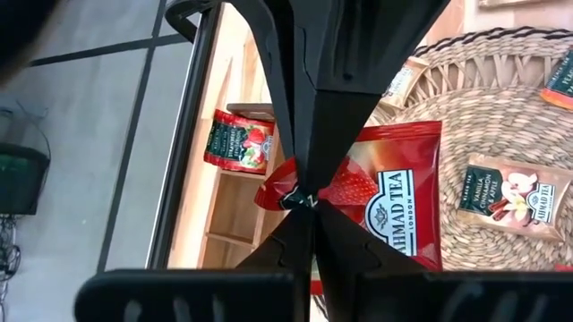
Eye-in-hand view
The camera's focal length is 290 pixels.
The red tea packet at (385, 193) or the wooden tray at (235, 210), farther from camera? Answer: wooden tray
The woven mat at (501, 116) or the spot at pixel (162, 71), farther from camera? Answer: spot at pixel (162, 71)
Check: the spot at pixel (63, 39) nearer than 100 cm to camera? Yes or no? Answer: no
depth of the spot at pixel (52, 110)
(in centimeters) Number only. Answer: 233.5
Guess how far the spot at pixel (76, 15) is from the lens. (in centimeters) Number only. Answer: 248.6
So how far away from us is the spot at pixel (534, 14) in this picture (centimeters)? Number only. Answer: 27.7
